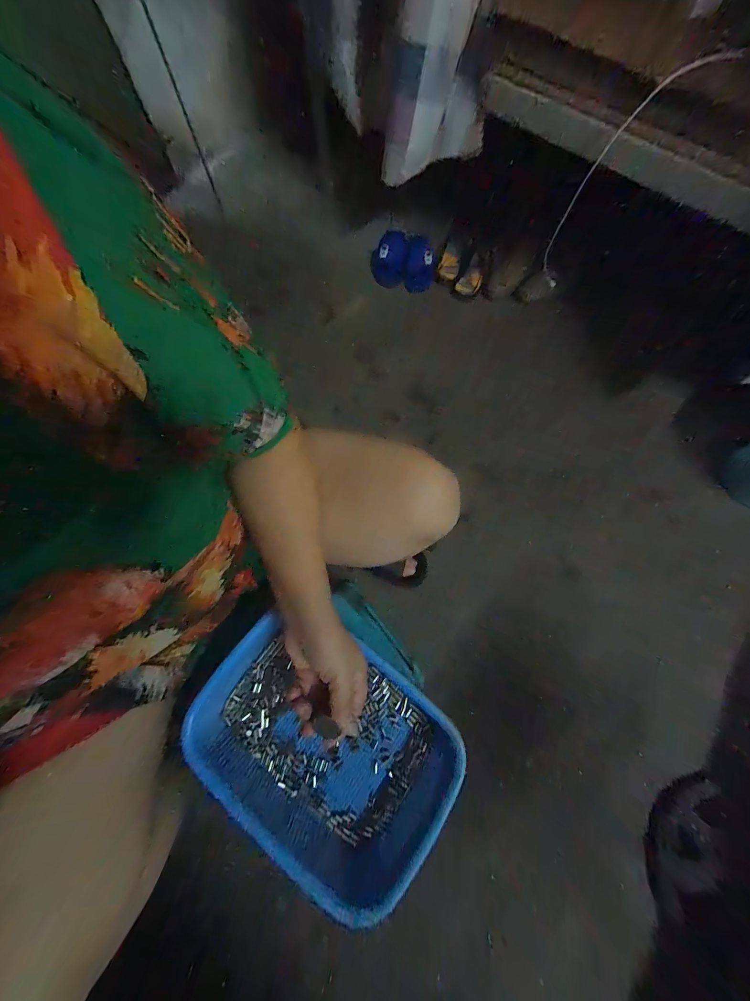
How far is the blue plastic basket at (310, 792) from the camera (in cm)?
37.8
